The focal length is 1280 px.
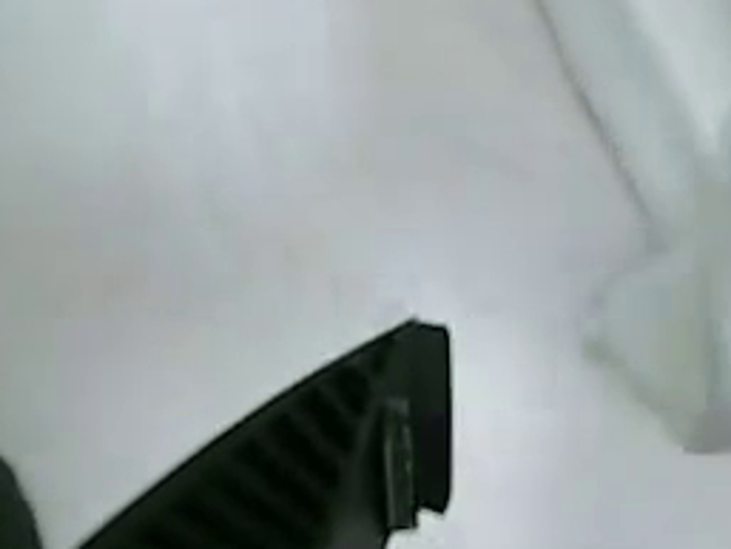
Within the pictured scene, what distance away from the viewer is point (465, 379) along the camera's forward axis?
0.234 metres

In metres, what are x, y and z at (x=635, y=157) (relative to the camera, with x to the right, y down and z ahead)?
(0.046, -0.020, 0.216)

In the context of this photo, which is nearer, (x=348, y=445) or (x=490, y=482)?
(x=348, y=445)

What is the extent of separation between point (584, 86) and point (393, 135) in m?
0.036

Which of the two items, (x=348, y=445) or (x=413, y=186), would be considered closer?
(x=348, y=445)

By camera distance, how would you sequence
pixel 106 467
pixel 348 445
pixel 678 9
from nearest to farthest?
pixel 348 445, pixel 678 9, pixel 106 467

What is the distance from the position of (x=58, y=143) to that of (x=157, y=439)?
60mm

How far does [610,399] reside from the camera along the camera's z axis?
22.5 cm

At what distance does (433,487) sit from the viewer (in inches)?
4.98

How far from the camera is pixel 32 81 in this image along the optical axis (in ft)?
0.835

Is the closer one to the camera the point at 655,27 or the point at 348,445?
the point at 348,445

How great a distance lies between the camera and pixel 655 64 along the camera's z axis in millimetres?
212

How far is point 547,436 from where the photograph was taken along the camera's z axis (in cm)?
23.0

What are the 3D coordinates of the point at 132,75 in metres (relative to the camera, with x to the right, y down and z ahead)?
(-0.044, -0.038, 0.247)

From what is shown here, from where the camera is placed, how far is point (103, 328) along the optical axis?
25.8 centimetres

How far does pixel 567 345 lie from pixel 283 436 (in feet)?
0.385

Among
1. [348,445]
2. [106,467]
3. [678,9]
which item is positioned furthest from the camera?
[106,467]

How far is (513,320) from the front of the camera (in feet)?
0.750

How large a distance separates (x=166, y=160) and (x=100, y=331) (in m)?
0.037

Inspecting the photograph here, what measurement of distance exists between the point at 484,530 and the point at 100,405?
8.0 cm

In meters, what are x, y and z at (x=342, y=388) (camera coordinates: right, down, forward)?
(-0.002, 0.011, 0.124)

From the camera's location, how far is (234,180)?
243mm

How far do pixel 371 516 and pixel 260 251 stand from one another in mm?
130
